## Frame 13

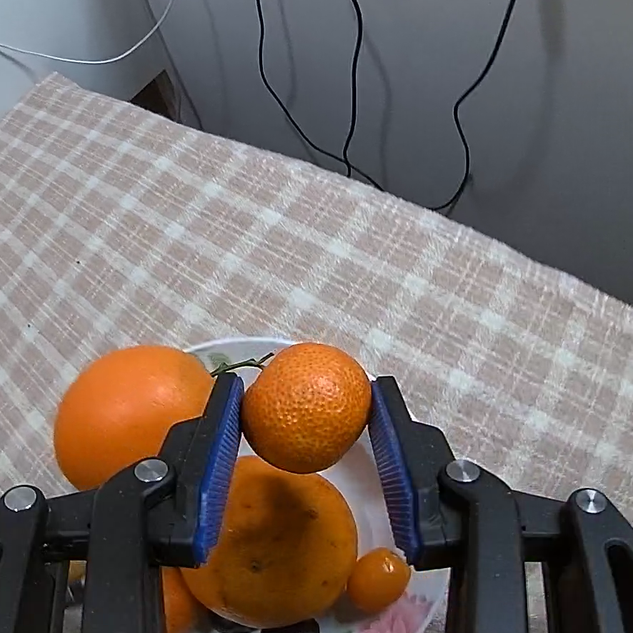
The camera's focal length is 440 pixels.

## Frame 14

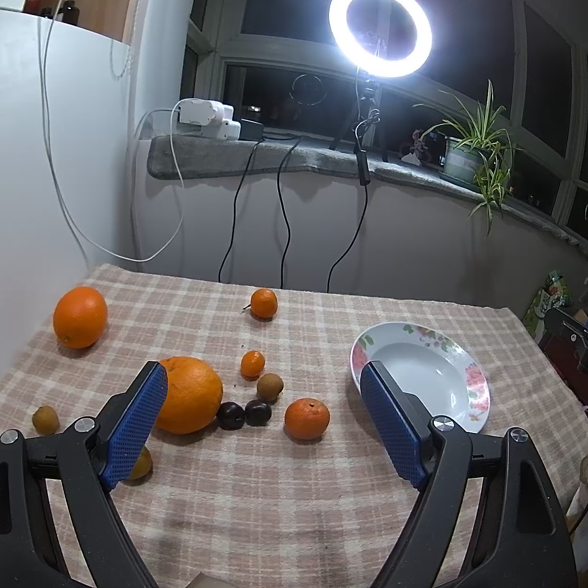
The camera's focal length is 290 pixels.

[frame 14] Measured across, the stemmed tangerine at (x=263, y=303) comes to 3.7 cm.
